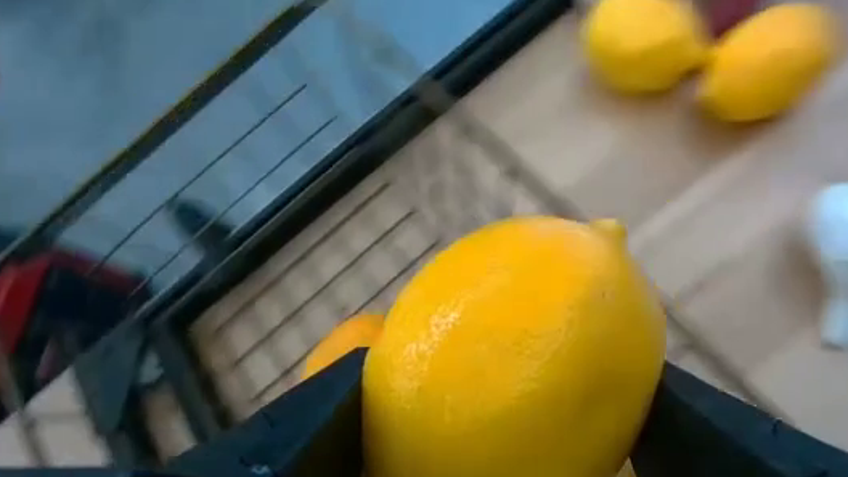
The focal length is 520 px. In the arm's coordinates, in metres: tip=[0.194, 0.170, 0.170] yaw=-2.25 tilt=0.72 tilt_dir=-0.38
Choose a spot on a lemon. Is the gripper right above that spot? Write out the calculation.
Lemon: pixel (514, 387)
Where the gripper would land: (488, 378)
Error right in the image ≈ 0.009 m
Error up in the image ≈ -0.007 m
Image right, in the arm's axes = (cos(yaw), sin(yaw)) = (cos(-2.25), sin(-2.25)) = (-0.628, -0.778)
Image up, in the arm's axes = (-sin(yaw), cos(yaw)) = (0.778, -0.628)
Move = error right × image right + error up × image up = 0.009 × (-0.628, -0.778) + (-0.007) × (0.778, -0.628) = (-0.011, -0.003) m
New position = tip + move = (0.194, 0.170) + (-0.011, -0.003) = (0.183, 0.167) m
Length of the move = √((-0.011)² + (-0.003)²) = 0.011 m
Lined up (within 0.02 m)? 0.011 < 0.02, so yes
